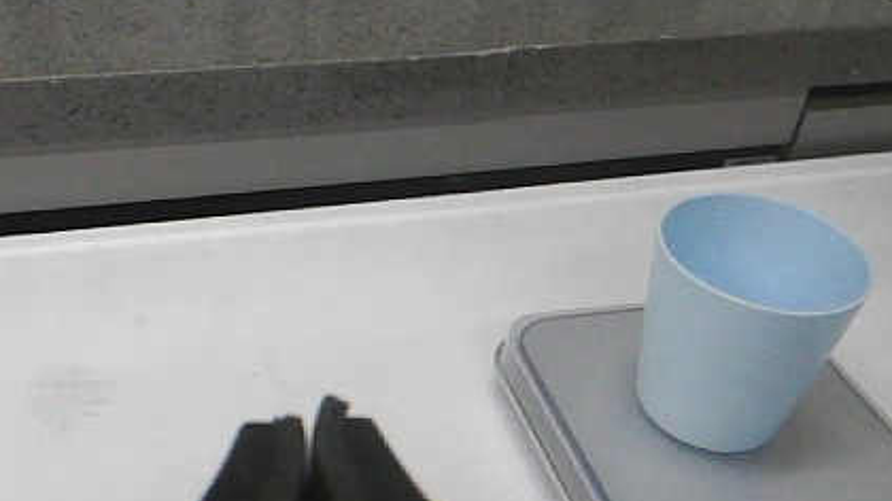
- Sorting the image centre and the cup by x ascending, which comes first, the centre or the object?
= the centre
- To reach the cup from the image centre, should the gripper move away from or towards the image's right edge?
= towards
